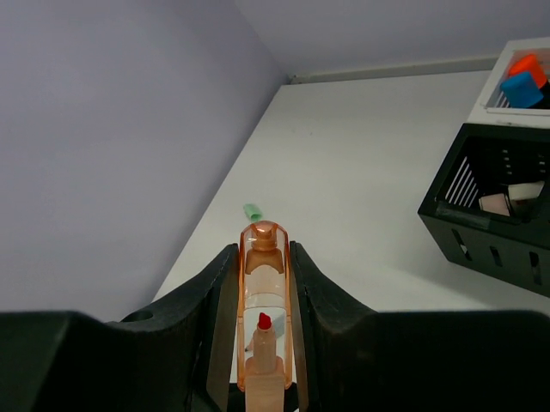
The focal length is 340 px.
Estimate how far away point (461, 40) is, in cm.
54.1
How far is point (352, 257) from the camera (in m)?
0.483
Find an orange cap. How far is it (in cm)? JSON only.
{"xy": [529, 63], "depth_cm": 32.9}
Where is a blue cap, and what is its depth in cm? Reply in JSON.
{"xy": [520, 89], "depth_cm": 32.8}
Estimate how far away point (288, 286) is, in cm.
14.0
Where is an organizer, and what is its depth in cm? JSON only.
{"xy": [490, 158], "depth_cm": 33.6}
